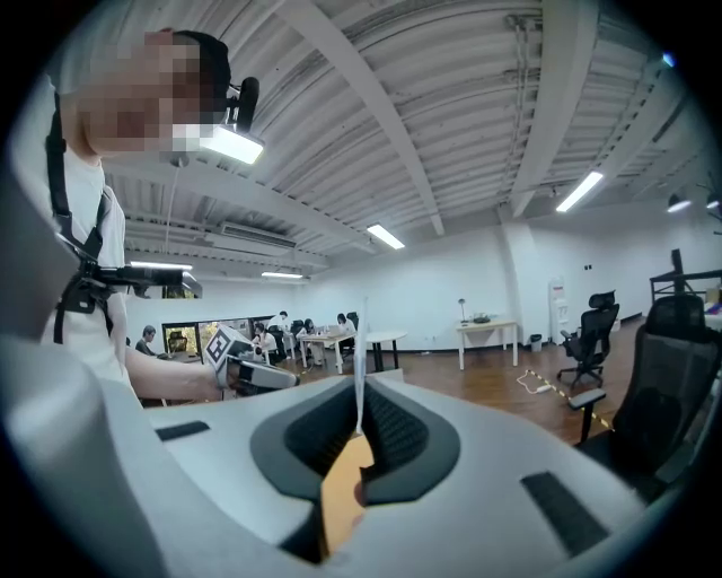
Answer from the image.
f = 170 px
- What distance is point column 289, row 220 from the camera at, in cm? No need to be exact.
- 233 centimeters
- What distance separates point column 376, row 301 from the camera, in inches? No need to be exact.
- 176 inches
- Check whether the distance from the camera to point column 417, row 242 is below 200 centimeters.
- no
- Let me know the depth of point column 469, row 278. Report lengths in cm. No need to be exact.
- 330 centimeters
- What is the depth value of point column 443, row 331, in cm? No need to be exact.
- 358 centimeters
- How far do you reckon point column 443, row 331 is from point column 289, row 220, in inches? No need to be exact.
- 149 inches
